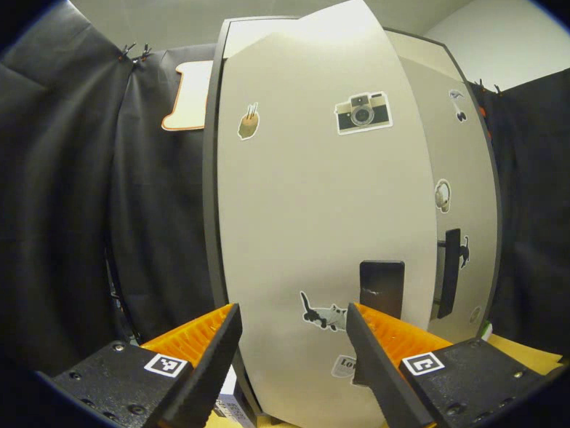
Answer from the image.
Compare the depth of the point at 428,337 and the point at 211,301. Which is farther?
point at 211,301
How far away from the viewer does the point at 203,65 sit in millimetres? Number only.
581
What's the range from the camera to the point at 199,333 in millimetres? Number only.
99
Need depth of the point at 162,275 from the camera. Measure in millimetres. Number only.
611
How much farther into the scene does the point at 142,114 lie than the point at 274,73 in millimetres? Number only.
364
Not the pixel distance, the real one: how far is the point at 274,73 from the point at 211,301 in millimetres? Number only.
676
